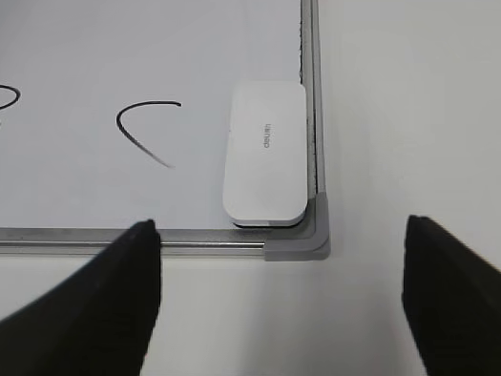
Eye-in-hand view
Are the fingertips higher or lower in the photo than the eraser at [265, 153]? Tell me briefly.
In the photo, the fingertips appear lower than the eraser at [265, 153].
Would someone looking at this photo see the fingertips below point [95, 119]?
Yes.
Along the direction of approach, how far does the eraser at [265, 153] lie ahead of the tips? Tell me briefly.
Roughly 22.2 cm.
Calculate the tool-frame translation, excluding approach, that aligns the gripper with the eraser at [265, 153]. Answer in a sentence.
It's 0.7 cm left and 7.3 cm down.
